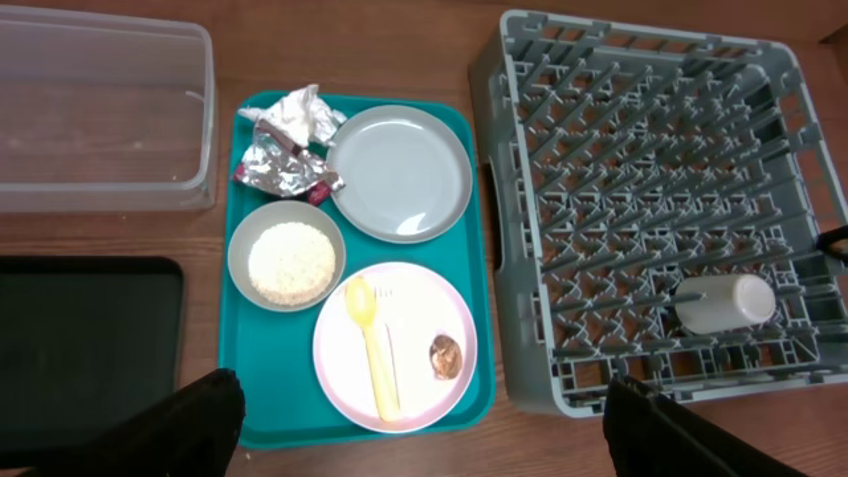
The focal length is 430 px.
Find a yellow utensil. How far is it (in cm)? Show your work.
Position in the image: (374, 350)
Edge pixels: (356, 279), (387, 422)
Span in the image = sqrt((387 - 356)**2 + (422 - 279)**2) = 146 px
Real span ~ 16.0 cm
Distance = focal length * real span / span in the image = 430 * 16.0 / 146 = 47.1 cm
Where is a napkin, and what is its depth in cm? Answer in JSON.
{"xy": [298, 117], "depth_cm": 51.1}
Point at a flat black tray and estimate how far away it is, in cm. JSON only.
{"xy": [80, 346], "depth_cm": 42.9}
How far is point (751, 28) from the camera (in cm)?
78.6
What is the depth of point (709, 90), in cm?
69.8
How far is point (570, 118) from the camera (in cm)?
59.7
